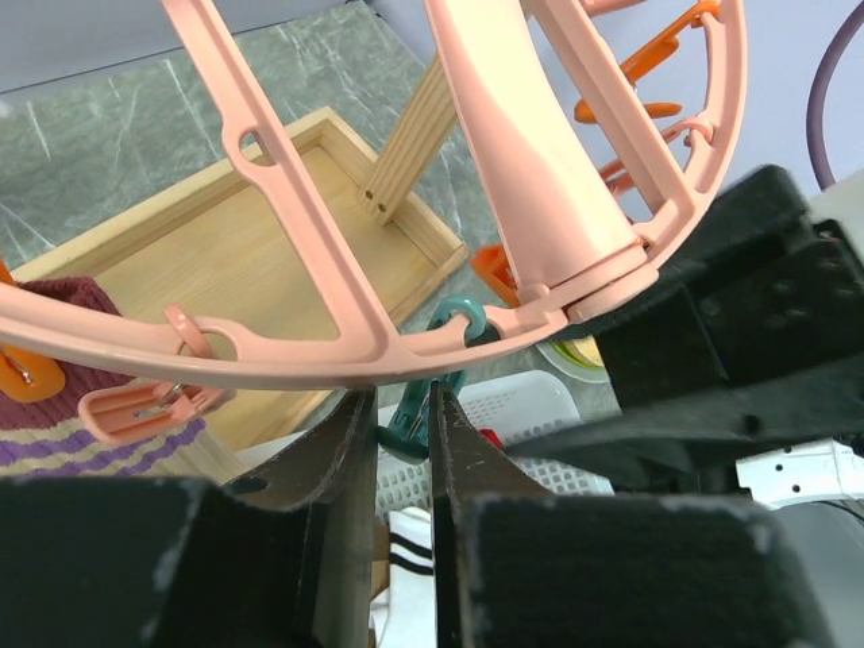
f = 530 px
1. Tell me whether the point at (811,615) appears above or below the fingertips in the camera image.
below
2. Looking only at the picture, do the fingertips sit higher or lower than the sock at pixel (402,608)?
higher
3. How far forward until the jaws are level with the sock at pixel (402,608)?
11mm
